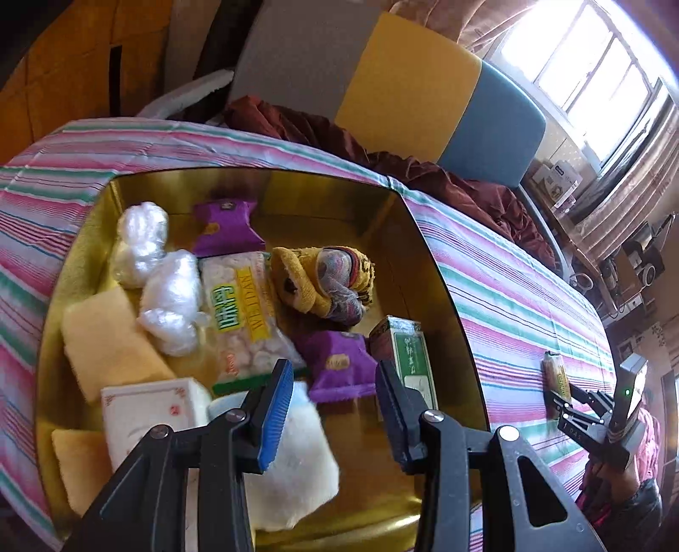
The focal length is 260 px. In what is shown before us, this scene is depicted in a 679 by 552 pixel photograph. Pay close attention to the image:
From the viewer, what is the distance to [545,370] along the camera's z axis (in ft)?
0.892

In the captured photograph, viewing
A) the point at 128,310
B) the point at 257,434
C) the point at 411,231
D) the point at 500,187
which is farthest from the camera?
the point at 500,187

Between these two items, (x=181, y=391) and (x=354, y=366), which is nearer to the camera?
(x=181, y=391)

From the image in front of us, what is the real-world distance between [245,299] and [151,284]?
6.4 cm

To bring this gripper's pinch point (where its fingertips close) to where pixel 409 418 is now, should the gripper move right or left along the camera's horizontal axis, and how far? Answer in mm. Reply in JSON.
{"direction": "right", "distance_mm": 25}

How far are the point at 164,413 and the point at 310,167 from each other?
0.309m

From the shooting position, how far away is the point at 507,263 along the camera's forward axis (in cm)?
36.4

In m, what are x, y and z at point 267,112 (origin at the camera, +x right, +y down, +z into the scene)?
(-0.114, -0.318, 0.360)

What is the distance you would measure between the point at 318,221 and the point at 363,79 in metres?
0.678

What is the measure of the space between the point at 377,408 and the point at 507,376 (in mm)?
172

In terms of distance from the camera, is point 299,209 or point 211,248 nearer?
point 211,248

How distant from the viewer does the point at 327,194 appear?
0.751ft

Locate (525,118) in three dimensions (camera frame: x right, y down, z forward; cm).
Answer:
(69.8, -65.1, 58.9)

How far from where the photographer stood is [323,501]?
98 millimetres

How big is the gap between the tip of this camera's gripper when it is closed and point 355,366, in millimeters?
24

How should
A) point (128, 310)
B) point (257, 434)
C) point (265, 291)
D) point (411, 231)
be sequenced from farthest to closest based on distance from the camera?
point (411, 231) → point (265, 291) → point (128, 310) → point (257, 434)

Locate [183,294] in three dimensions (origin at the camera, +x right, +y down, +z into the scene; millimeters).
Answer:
(-93, -1, 143)

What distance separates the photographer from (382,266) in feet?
0.806

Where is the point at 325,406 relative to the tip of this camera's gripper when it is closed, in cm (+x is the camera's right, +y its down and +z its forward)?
(-0.6, 4.0, 3.7)

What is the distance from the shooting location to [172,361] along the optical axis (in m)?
0.140

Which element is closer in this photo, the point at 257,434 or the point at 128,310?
the point at 257,434

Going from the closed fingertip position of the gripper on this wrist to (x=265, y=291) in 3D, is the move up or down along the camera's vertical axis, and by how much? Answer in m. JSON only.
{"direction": "up", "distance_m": 0.038}

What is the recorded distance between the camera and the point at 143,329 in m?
0.121

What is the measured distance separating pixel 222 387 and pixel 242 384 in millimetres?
13

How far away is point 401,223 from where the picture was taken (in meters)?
0.228

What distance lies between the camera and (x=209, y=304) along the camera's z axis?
155 mm

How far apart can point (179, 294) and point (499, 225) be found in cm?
56.4
